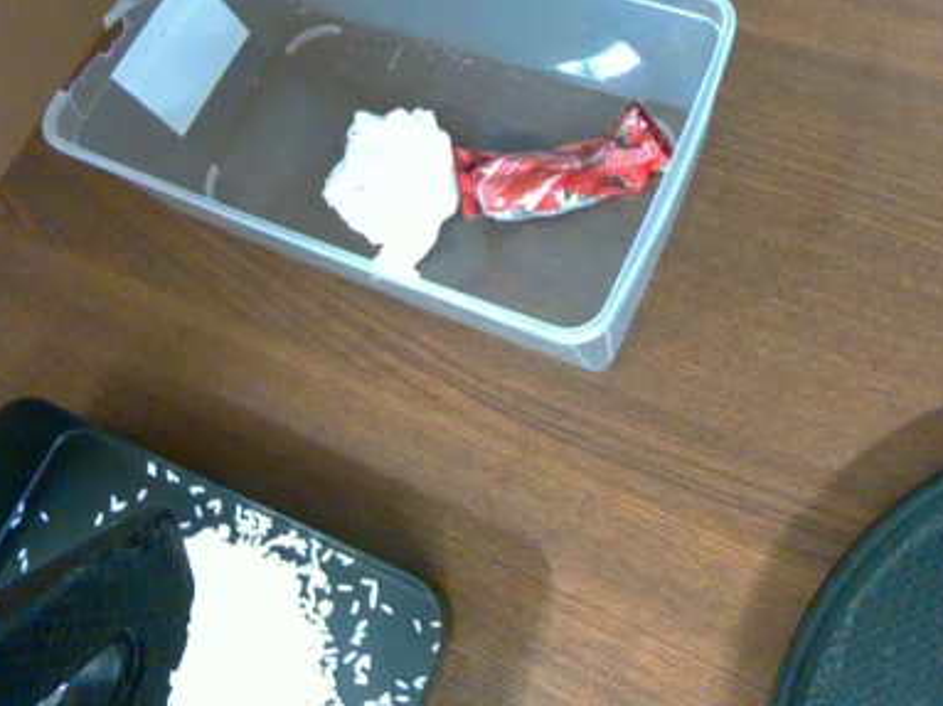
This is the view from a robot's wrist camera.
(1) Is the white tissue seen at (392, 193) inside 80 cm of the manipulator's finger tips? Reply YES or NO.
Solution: YES
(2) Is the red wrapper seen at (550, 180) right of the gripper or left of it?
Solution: I'd say left.
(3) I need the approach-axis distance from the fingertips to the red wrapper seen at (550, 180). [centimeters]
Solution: Around 33 cm to go.
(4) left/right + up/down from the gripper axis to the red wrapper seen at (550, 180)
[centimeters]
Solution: To center the red wrapper seen at (550, 180) on the tool axis, the gripper moves 2 cm left and 8 cm down.
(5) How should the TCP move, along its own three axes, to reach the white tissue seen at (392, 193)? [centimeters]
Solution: It's 11 cm left, 9 cm down and 34 cm forward in the gripper's frame.
